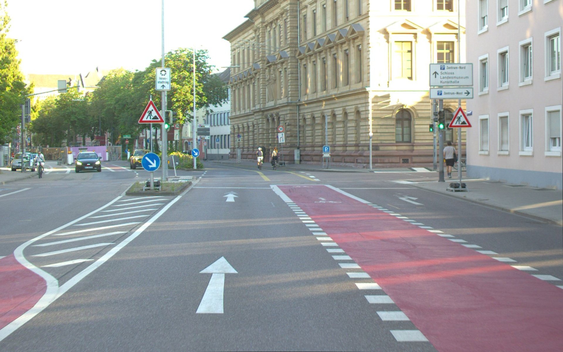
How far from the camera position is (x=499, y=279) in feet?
38.3

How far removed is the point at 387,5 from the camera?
237 ft

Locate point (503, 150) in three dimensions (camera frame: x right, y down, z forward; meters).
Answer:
(9.50, -0.94, 42.65)

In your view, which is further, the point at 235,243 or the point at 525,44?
the point at 525,44

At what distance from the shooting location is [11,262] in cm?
1307

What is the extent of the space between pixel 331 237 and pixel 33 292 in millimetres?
7396

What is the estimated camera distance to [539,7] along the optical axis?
37.1m

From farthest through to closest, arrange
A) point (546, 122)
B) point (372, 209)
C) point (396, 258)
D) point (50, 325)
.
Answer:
point (546, 122) > point (372, 209) > point (396, 258) > point (50, 325)

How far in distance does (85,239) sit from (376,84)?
57.4 meters

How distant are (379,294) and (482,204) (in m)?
17.9

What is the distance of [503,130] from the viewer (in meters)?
42.7

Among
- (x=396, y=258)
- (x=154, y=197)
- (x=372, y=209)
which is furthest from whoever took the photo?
(x=154, y=197)

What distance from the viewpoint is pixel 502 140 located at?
1682 inches

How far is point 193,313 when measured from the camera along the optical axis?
913cm

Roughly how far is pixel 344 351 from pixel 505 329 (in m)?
1.69

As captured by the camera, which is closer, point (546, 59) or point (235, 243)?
point (235, 243)

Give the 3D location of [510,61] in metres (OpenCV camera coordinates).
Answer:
(9.56, -4.58, 41.63)

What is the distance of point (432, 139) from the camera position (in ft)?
238

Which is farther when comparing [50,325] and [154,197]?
[154,197]

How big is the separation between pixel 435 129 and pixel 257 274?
62153mm

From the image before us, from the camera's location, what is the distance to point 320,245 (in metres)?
15.4

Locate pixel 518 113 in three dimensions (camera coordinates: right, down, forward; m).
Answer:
(9.55, -2.32, 40.10)

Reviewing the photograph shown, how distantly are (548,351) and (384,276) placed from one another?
14.0 feet
